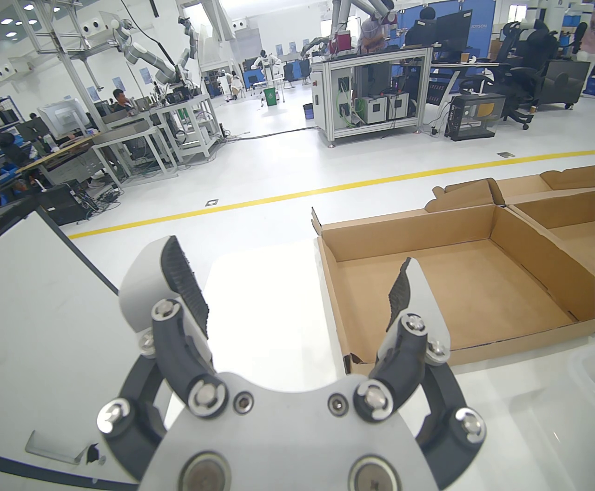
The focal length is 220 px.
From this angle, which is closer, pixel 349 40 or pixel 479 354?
pixel 479 354

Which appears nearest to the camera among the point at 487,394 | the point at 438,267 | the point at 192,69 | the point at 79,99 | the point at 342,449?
the point at 342,449

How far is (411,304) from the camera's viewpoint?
0.288ft

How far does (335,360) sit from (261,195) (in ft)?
7.00

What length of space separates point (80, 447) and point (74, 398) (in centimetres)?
9.5

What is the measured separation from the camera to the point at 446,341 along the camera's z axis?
0.08 m

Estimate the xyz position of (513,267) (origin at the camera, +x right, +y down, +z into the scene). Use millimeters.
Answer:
(358, 30, 336)

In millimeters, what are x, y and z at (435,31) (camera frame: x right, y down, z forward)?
(1755, -2617, 2426)

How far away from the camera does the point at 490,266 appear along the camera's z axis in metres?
0.35

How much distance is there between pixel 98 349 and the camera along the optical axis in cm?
46.5

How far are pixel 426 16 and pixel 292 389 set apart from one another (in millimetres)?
4444

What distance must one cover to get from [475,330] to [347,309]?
0.17 m

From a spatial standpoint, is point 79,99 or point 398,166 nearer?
point 398,166

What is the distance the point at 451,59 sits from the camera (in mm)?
2355

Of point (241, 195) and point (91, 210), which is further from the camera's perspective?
point (91, 210)

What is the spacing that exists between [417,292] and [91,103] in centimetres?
495.7

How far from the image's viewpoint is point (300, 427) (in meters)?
0.05

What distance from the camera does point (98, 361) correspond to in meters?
0.46

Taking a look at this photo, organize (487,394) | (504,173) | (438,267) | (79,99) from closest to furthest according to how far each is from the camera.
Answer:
1. (487,394)
2. (438,267)
3. (504,173)
4. (79,99)

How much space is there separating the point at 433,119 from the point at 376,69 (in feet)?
3.29

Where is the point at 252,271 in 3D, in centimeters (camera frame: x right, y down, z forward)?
(-7.4, 4.5, 43.7)

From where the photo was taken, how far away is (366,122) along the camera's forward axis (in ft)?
9.31

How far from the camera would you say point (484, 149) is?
2.26 metres
